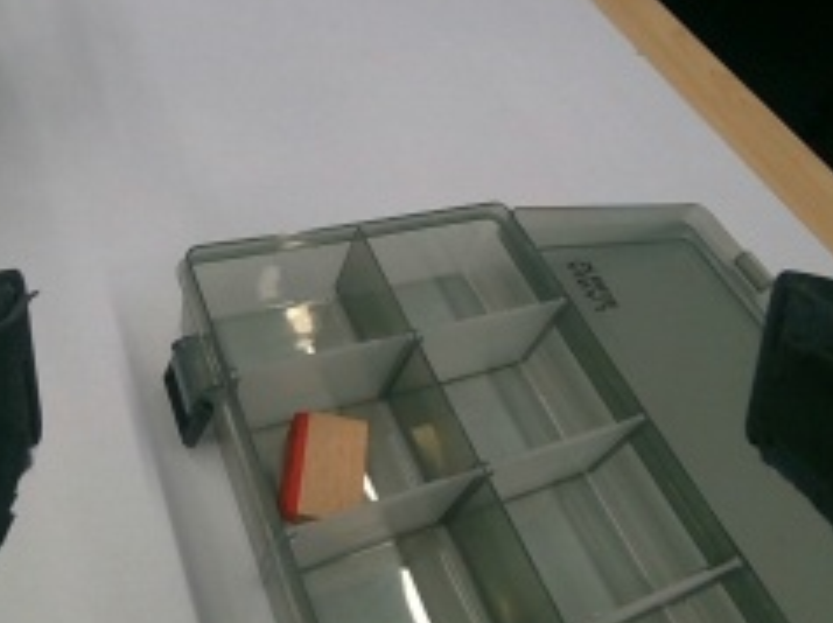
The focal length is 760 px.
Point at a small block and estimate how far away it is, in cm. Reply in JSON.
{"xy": [323, 463], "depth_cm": 23.9}
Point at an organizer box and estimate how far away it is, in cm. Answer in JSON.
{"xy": [498, 407], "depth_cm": 28.7}
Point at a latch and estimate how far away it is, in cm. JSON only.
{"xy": [190, 390], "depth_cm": 23.3}
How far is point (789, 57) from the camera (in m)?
1.390
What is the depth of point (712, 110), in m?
0.497
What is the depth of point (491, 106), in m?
0.415
